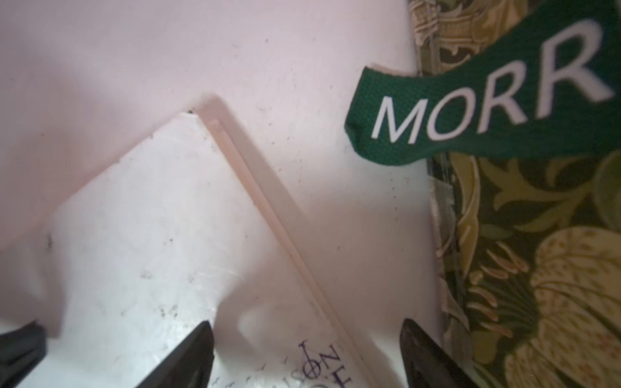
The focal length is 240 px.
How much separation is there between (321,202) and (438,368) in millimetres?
72

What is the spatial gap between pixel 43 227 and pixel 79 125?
50 mm

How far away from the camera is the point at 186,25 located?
121 millimetres

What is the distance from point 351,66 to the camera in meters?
0.117

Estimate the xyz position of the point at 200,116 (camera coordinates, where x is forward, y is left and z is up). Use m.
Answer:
(0.117, 0.054, 0.035)

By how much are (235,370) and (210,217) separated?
69 mm

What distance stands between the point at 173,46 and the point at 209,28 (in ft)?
0.065

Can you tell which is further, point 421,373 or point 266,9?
point 266,9

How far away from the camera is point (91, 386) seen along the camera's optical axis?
115 millimetres

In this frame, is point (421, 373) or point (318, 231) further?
point (318, 231)

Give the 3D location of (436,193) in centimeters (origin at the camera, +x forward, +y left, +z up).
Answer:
(11.0, -5.8, 0.0)

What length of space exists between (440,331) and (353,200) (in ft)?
0.233

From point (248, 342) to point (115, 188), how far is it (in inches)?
3.74

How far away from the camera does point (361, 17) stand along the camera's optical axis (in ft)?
0.388

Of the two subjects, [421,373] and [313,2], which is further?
[313,2]

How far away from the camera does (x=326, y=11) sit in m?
0.119

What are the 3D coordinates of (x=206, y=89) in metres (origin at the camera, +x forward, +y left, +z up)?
(0.118, 0.051, 0.048)

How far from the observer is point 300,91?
0.117m

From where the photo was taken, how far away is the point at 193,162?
11.6 cm

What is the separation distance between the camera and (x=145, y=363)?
0.115 meters

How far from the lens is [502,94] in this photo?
7.8 centimetres
